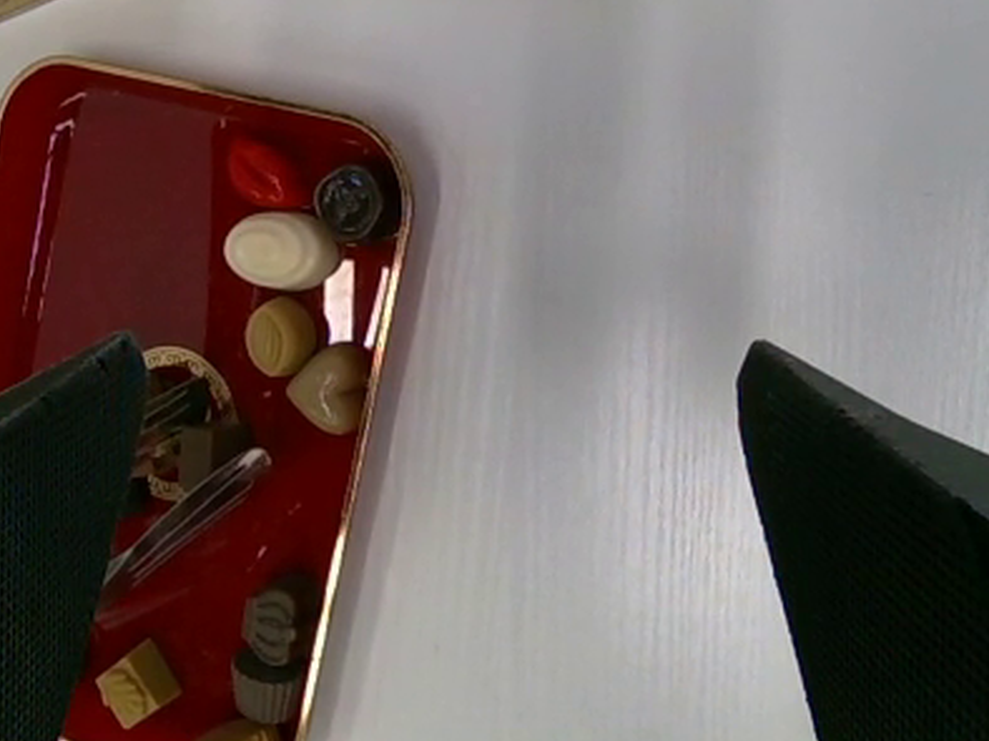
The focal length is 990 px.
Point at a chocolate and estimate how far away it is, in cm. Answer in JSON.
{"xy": [264, 686], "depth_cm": 31.9}
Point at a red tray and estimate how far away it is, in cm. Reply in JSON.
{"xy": [114, 202], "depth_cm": 35.9}
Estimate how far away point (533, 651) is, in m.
0.309
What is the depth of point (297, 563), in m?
0.335
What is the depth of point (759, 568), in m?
0.285
